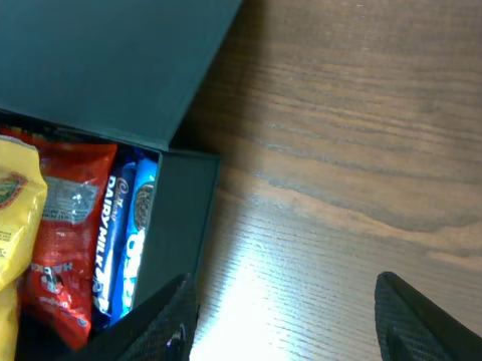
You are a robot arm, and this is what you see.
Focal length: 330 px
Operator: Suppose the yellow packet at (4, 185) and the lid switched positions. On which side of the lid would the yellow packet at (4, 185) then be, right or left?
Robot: right
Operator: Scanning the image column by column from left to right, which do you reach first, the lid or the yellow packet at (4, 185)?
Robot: the yellow packet
